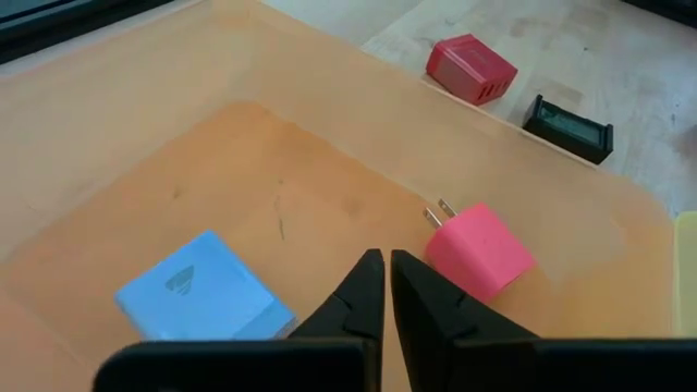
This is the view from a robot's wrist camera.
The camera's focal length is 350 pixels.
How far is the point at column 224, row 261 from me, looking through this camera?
The point at column 224, row 261 sits about 14.7 cm away.
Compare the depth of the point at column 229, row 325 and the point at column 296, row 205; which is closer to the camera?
The point at column 229, row 325.
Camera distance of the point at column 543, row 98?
Looks like 30.7 cm.
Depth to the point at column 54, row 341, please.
Looks like 14.6 cm.
